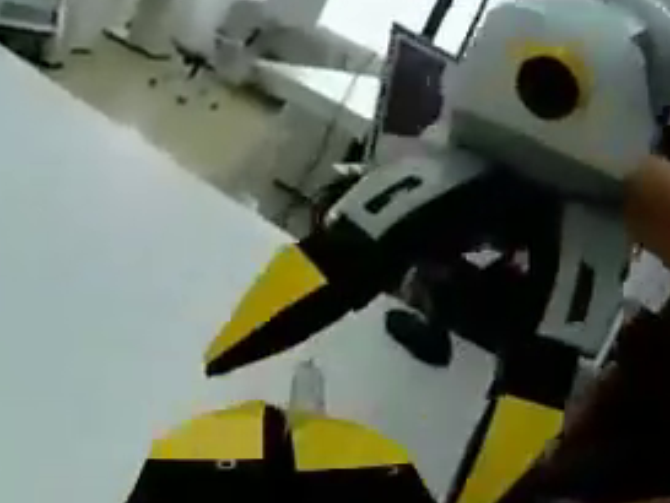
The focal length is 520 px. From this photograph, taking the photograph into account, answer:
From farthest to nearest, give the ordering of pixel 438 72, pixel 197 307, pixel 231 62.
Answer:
1. pixel 231 62
2. pixel 438 72
3. pixel 197 307

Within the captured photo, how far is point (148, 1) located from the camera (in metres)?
4.106

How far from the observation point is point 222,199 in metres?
0.774

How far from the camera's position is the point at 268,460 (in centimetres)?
9.3

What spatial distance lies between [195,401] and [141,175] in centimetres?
41.8

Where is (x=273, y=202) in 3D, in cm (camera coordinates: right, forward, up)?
(-35.4, 298.2, 28.2)

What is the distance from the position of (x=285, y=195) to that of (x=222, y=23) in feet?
7.693

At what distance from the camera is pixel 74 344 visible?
0.394 metres

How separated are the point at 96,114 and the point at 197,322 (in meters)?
0.528

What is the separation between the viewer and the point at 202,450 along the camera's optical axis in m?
0.092

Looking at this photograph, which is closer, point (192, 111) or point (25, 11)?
point (25, 11)

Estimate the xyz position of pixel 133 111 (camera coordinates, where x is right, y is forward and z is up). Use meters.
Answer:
(-1.327, 3.157, 0.903)

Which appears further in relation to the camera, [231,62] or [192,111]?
[231,62]

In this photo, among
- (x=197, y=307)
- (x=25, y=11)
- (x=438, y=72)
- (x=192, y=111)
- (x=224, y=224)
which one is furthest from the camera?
(x=192, y=111)

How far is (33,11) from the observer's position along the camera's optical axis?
2.447 meters

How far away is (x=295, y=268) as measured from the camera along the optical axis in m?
0.170

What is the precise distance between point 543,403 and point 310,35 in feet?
15.756

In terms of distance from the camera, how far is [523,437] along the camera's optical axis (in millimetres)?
137

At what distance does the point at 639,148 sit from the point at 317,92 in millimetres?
2035

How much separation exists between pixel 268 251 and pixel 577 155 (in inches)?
22.18

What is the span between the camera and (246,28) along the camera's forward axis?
175.11 inches

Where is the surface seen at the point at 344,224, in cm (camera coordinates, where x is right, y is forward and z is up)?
(0.3, 18.4, 0.9)

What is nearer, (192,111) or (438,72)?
(438,72)
